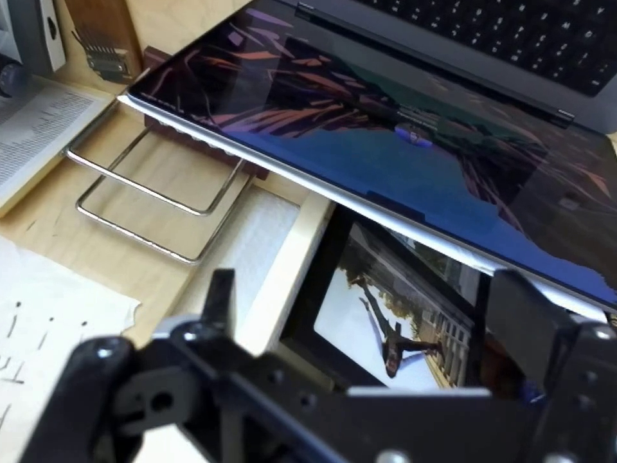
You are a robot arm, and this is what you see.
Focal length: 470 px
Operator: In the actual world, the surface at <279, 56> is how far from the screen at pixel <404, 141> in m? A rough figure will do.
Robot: 0.12
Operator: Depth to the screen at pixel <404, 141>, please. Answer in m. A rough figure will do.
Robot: 0.34
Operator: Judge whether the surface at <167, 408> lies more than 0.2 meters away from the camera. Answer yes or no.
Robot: No
